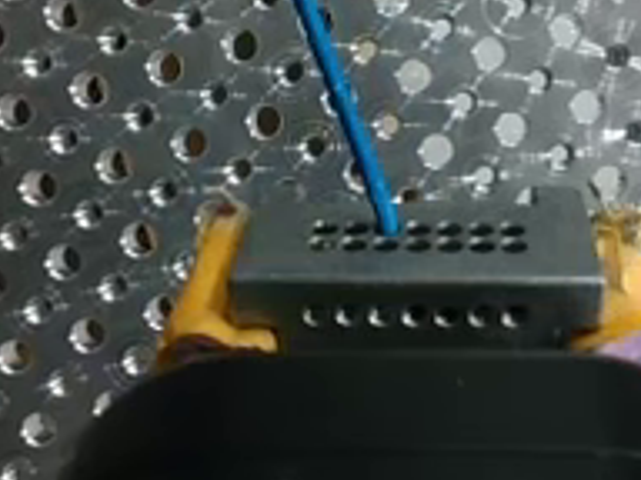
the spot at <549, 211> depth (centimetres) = 12
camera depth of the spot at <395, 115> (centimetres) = 27
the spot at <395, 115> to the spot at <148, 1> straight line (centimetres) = 7
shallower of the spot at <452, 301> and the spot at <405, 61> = spot at <452, 301>
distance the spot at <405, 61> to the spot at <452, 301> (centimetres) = 16
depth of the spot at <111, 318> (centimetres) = 28
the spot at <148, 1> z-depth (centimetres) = 27
